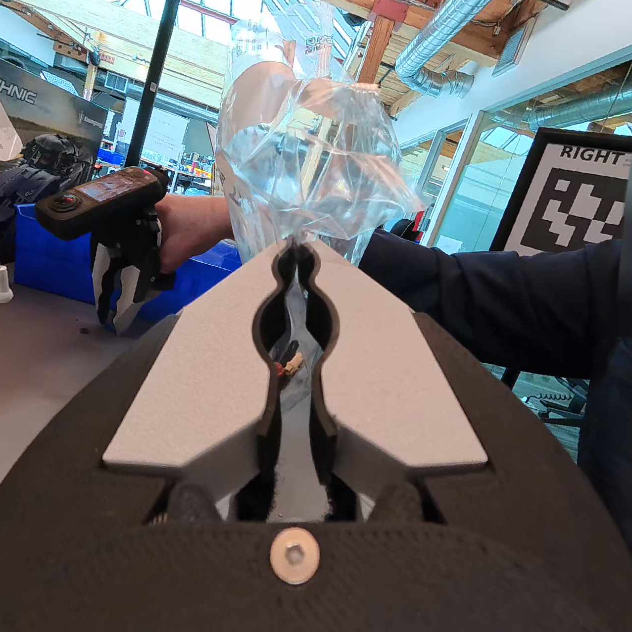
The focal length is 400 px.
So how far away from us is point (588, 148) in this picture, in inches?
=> 27.6 in.
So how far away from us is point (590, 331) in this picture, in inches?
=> 16.4 in.
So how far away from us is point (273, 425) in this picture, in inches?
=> 2.9 in.
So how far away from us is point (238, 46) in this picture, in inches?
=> 5.4 in.
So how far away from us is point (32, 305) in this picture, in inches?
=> 18.2 in.
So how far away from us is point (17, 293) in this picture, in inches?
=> 18.7 in.
